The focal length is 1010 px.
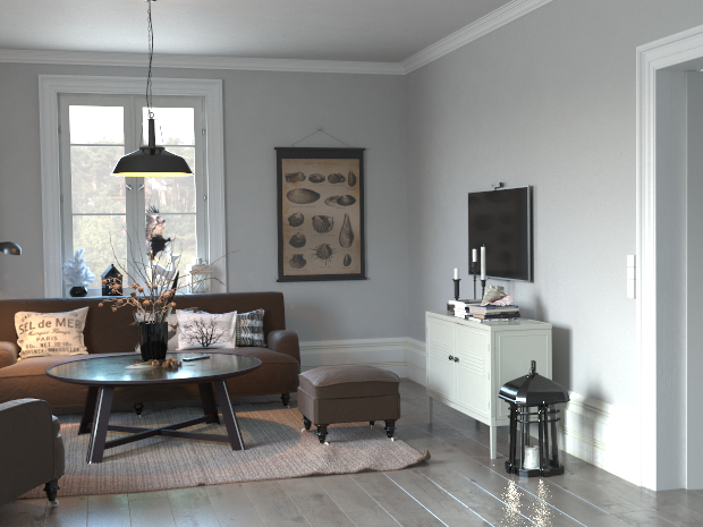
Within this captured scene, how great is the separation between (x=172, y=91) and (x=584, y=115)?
3905mm

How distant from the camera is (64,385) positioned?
22.5 feet

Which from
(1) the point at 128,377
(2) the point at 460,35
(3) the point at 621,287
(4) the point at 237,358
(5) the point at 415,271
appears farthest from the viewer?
(5) the point at 415,271

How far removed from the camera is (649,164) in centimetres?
490

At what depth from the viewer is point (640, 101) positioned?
4934 millimetres

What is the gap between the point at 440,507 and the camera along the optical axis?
4.71 meters

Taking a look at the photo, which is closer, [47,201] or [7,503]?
[7,503]

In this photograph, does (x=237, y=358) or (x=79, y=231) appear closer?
(x=237, y=358)

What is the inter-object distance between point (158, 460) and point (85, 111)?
3528 mm

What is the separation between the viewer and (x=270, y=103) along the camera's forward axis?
27.9 ft

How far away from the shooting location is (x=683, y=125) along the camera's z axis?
4.88 meters

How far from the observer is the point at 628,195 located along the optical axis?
513cm

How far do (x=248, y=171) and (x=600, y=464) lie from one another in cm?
421

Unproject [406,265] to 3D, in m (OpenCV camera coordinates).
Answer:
(0.49, 0.02, 8.84)

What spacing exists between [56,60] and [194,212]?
160 centimetres

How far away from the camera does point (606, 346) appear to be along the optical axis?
5398 mm

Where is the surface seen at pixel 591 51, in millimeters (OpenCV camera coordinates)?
(1318, -1165, 5491)

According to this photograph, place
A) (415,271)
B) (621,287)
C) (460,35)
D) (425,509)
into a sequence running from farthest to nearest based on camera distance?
(415,271)
(460,35)
(621,287)
(425,509)

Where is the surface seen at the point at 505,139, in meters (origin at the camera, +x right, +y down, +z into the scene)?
(1.03, -0.82, 6.68)

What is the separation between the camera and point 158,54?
8.18 m

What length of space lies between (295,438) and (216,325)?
151 centimetres

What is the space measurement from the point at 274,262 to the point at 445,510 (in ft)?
13.8
